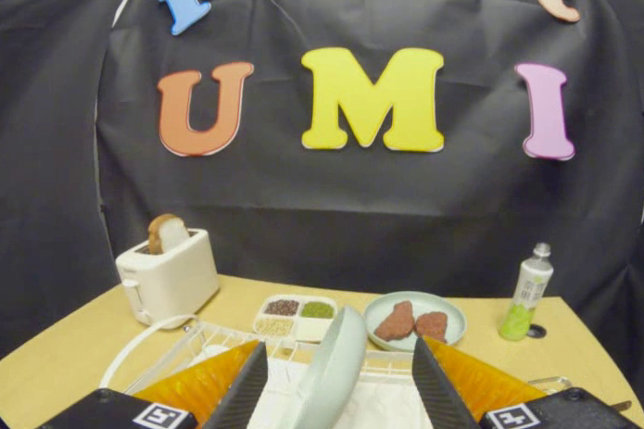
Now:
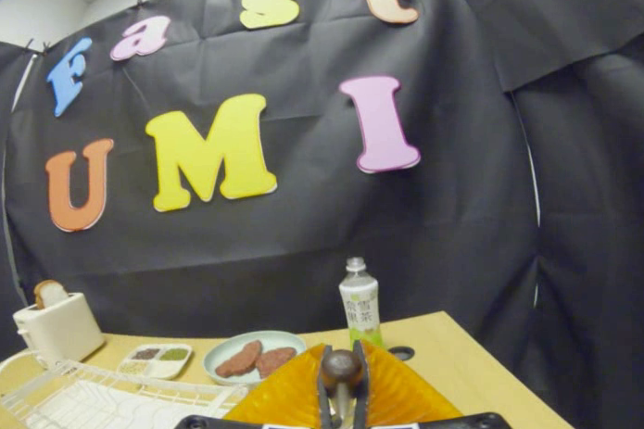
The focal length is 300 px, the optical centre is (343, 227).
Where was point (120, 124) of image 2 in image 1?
[264, 51]
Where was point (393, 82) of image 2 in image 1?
[561, 77]
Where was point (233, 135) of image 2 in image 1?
[405, 86]
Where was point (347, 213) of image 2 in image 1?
[504, 189]
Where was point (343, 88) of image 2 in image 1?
[518, 69]
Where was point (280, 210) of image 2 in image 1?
[439, 172]
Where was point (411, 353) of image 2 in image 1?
[543, 332]
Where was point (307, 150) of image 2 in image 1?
[475, 119]
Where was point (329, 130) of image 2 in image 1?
[499, 105]
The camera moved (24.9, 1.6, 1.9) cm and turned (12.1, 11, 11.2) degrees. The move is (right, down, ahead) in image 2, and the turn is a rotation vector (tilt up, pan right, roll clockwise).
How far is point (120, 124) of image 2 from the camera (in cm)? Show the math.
In image 1: (264, 51)
Lens distortion: too large to triangulate
Estimated depth ~ 66.0 cm
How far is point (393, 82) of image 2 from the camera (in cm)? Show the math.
In image 1: (561, 77)
Lens distortion: too large to triangulate
Estimated depth ~ 74.0 cm
